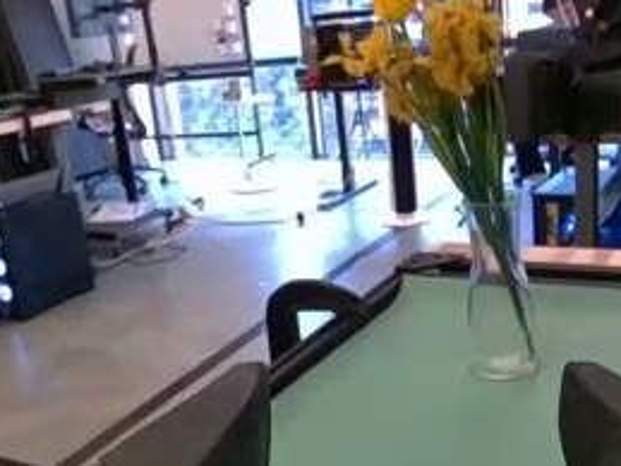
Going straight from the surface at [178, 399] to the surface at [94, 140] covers 2.68 metres.
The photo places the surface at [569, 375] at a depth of 0.10 metres.
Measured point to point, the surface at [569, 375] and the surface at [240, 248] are 4.03 metres apart.
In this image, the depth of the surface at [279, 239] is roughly 4.17 metres.
